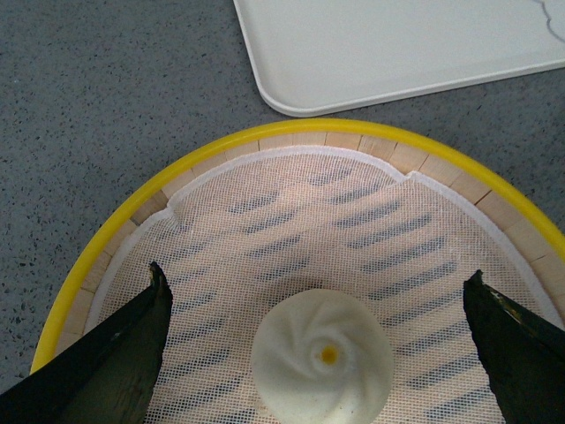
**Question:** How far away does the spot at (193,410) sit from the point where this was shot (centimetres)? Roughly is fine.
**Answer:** 15 centimeters

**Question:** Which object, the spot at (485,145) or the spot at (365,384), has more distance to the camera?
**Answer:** the spot at (485,145)

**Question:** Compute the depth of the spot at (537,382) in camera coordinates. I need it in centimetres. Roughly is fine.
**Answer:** 7 centimeters

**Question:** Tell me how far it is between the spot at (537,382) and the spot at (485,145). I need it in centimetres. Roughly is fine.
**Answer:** 20 centimeters

